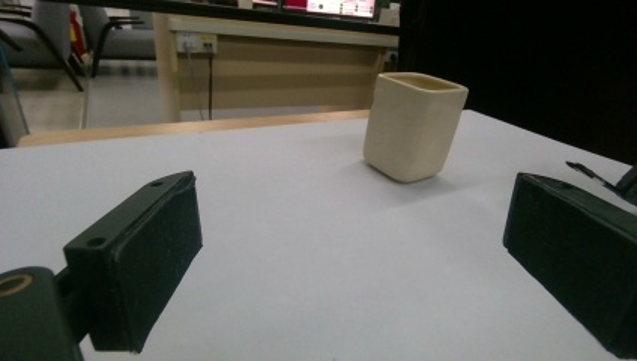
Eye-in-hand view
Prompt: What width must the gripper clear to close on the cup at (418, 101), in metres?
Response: 0.094 m, roughly.

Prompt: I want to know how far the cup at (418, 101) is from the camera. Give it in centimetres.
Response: The cup at (418, 101) sits about 32.5 cm away.

